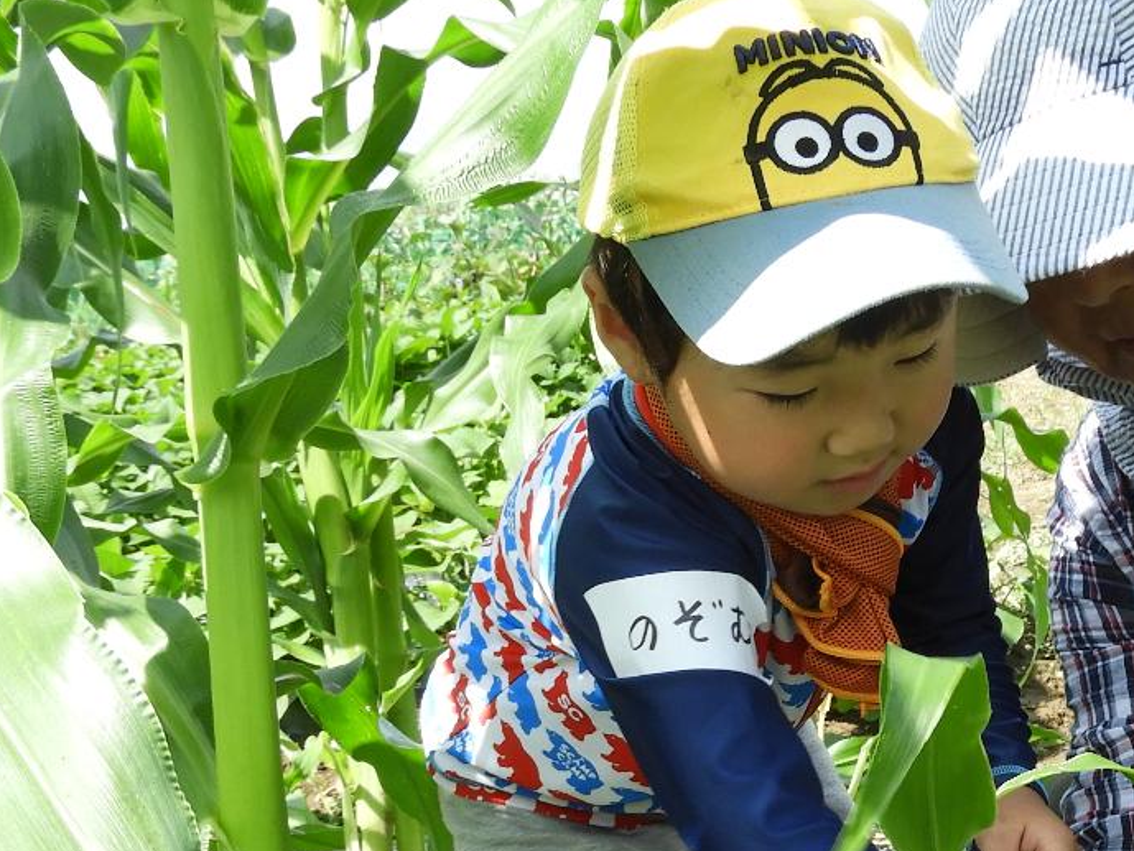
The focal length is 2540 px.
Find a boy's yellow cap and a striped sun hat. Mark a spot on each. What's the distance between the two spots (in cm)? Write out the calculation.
Boy's yellow cap: at (787, 170), depth ≈ 138.4 cm
Striped sun hat: at (1116, 88), depth ≈ 138.9 cm
Gap in the image plane ≈ 18.6 cm
Depth gap = 138.9 - 138.4 = 0.5 cm
Total distance = √(gap in the image plane² + depth gap²) = √(18.6² + 0.5²) = 18.6 cm
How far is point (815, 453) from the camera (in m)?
1.445
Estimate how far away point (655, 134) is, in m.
1.416
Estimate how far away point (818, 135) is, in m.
1.388
